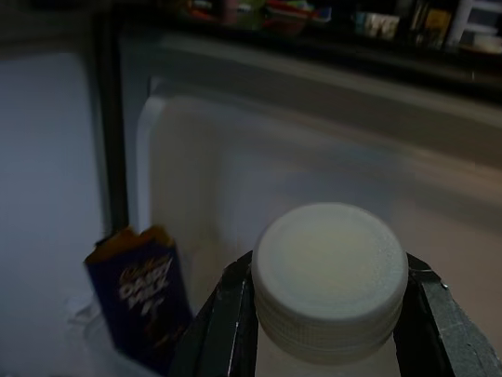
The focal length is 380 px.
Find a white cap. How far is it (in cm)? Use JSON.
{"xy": [330, 272], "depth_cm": 8.2}
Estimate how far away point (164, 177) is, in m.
0.202
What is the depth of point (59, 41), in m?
0.185
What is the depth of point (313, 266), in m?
0.083
